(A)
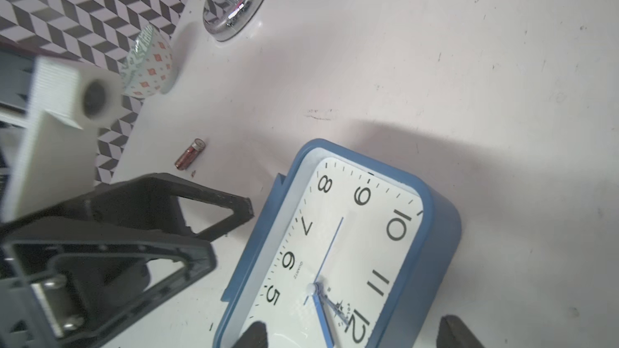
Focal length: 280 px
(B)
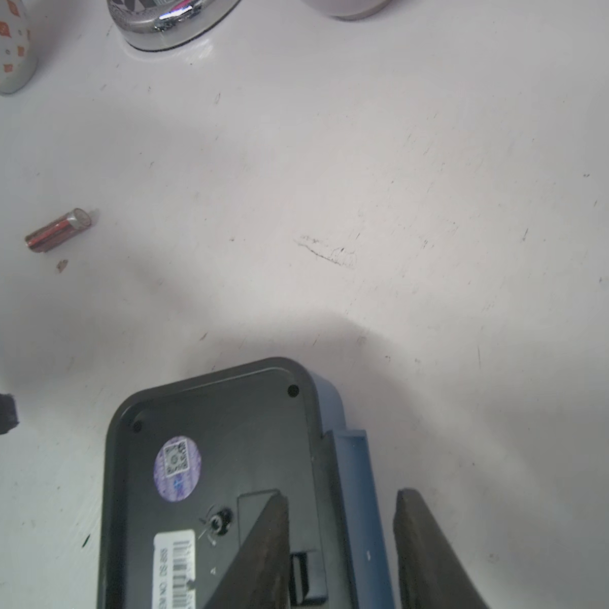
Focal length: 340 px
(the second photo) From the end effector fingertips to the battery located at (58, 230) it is 26.6cm.
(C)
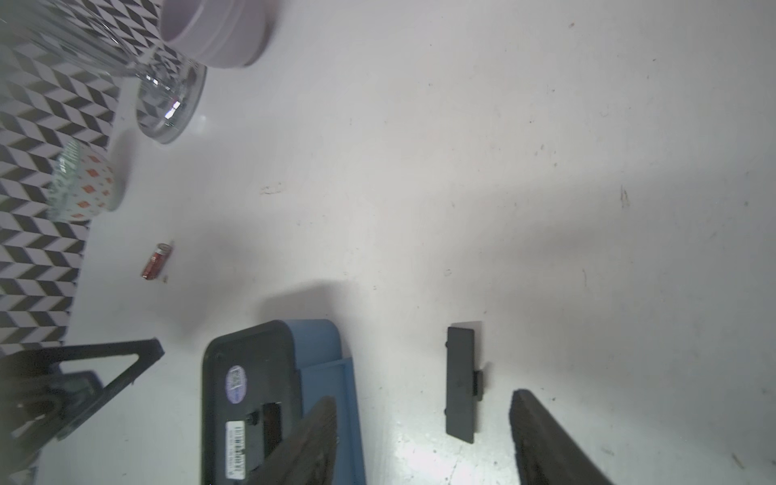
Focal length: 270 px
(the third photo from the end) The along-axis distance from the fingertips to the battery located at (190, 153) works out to 23.3cm.
